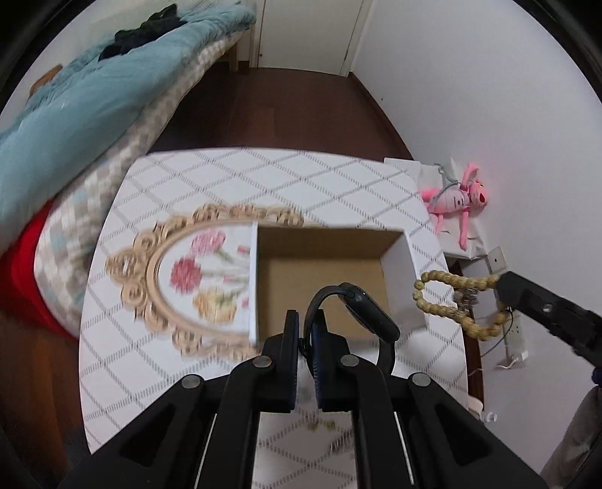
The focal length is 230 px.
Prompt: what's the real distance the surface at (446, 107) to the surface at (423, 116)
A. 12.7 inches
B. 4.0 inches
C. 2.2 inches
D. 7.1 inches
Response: D

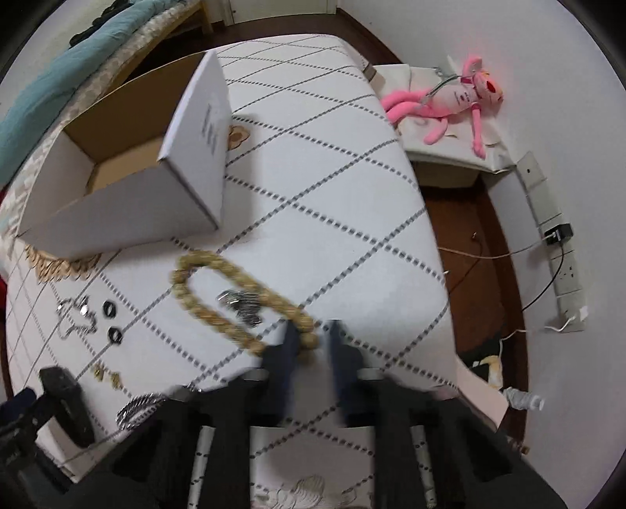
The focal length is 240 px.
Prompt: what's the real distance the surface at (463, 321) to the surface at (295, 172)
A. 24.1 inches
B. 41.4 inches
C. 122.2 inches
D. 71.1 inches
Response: A

